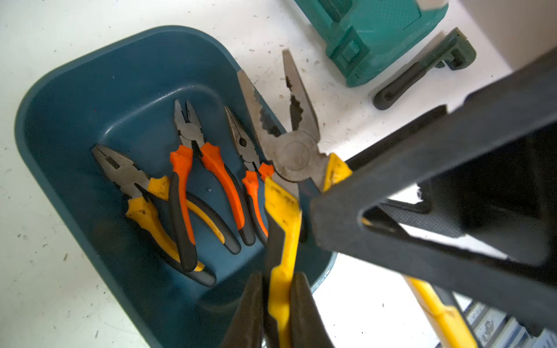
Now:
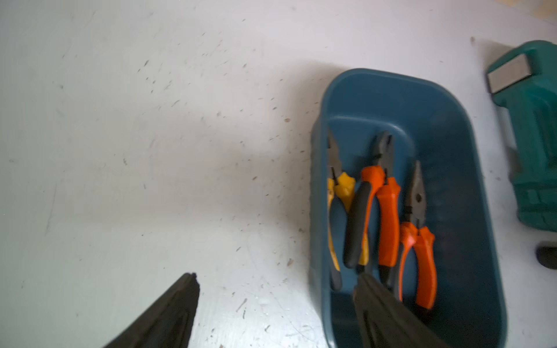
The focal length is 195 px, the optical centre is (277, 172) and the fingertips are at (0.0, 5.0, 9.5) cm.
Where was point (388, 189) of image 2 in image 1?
[206, 159]
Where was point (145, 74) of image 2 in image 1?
out of view
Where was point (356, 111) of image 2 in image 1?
[129, 103]
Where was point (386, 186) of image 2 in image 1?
[204, 157]
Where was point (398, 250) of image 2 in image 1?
[245, 205]
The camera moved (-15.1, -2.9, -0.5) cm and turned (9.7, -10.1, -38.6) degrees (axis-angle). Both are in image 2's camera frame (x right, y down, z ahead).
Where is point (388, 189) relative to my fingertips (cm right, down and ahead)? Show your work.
Match in image 1: (206, 159)
Lens distortion: small
Without the rotation = (206, 159) rotated by (-9.7, 10.1, 38.6) degrees = (253, 161)
Parallax in x = 253 - 388 = -135 px
Pixels from centre = 253 - 277 = -24 px
Depth = (focal length × move right - pixels from centre × move ahead) / parallax = (195 × (-15.1) - (-24) × (-0.5)) / (-135) = (-2944.5 - 12) / (-135) = -2956.5 / (-135) = 21.9 cm
Right of the camera = (x - centre x) × depth / focal length = (388 - 277) × 21.9 / 195 = 12.5 cm
Down from the camera = (y - centre y) × depth / focal length = (189 - 172) × 21.9 / 195 = 1.9 cm
Offset = (right, down, depth) - fingertips = (12.5, 1.9, 21.9) - (0.0, 5.0, 9.5) = (12.5, -3.1, 12.4) cm
Would closing now pinch that exact spot? no
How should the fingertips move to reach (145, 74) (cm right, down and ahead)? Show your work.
Match in image 1: out of view, so can't triangulate
Estimated depth ≈ 21.6 cm
Right of the camera ≈ -14.6 cm
Down from the camera ≈ -10.2 cm
Offset = (right, down, depth) - fingertips = (-14.6, -10.2, 21.6) - (0.0, 5.0, 9.5) = (-14.6, -15.2, 12.1) cm
Would closing now pinch that exact spot? no
